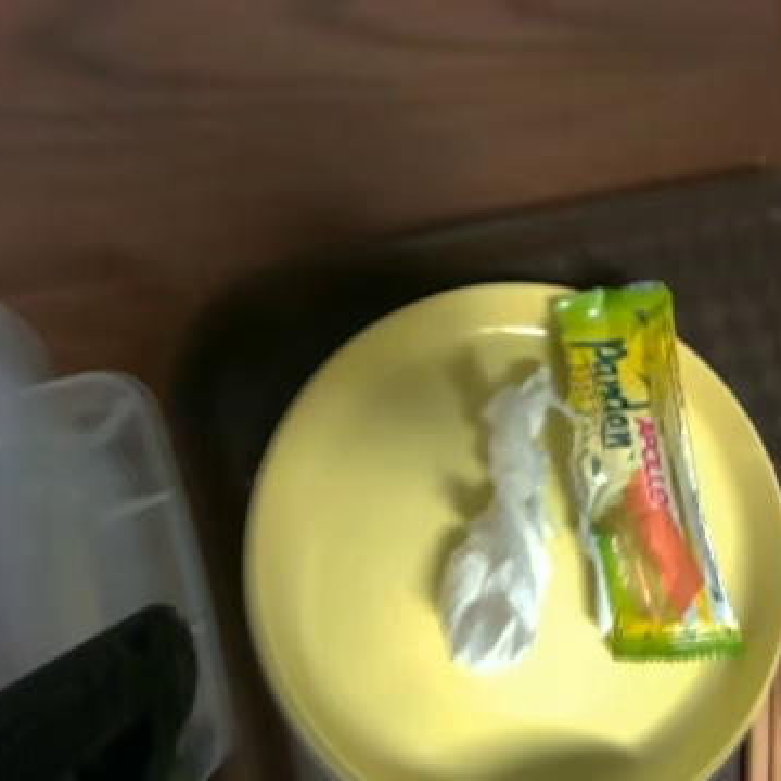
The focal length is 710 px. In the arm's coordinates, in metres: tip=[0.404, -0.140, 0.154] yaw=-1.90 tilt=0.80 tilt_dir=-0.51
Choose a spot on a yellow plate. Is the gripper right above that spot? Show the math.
Yellow plate: pixel (369, 495)
Where the gripper would land: (407, 633)
Gap right in the picture ~ -0.015 m
Gap up in the picture ~ 0.046 m
Picture right, in the arm's axes = (cos(yaw), sin(yaw)) = (cos(-1.90), sin(-1.90)) = (-0.323, -0.946)
Picture up, in the arm's axes = (-sin(yaw), cos(yaw)) = (0.946, -0.323)
Move = gap right * picture right + gap up * picture up = -0.015 * (-0.323, -0.946) + 0.046 * (0.946, -0.323) = (0.048, -0.001) m
Target = tip + move = (0.404, -0.140) + (0.048, -0.001) = (0.452, -0.141) m
Length of the move = sqrt(0.048**2 + (-0.001)**2) = 0.048 m
Lined up (within 0.02 m)? 0.048 >= 0.02, so no
